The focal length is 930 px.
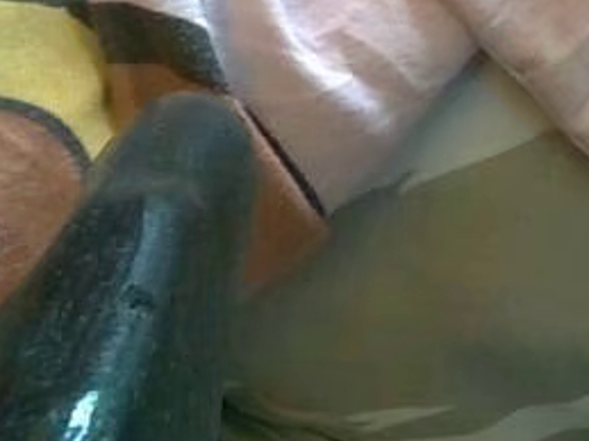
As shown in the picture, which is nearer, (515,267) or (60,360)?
(60,360)

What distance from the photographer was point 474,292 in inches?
7.97

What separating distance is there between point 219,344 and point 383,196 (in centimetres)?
11.4

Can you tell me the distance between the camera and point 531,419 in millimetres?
229

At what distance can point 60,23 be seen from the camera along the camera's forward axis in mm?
156

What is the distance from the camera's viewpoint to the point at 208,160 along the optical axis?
0.278 feet

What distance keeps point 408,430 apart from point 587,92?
0.367 ft

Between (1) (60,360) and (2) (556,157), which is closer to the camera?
(1) (60,360)

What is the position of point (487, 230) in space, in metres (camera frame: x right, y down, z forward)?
(0.041, 0.002, 0.194)

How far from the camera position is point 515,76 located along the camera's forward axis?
0.17 m

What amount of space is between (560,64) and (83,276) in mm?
129

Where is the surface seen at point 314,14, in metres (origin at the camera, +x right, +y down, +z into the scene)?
(0.004, -0.038, 0.166)

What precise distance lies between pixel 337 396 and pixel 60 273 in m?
0.18

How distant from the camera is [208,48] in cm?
15.5

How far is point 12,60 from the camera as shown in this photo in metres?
0.15

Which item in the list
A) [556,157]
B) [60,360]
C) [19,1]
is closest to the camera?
[60,360]

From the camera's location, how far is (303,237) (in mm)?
176

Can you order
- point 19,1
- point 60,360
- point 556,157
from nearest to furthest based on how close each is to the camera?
point 60,360 < point 19,1 < point 556,157

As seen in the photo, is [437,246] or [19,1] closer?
[19,1]

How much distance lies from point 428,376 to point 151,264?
16.5cm

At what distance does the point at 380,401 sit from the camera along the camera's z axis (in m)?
0.24

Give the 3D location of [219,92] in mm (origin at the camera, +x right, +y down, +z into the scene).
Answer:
(-13, -22, 156)

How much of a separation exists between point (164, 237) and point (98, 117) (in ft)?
0.29
